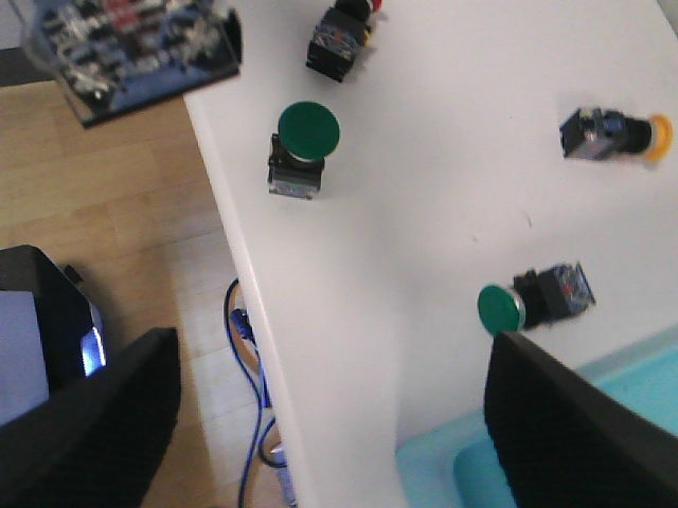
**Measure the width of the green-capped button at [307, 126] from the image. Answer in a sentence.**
The width across the green-capped button at [307, 126] works out to 3.6 cm.

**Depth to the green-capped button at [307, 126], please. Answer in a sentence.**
From the viewpoint of this photo, the green-capped button at [307, 126] is 31.1 cm away.

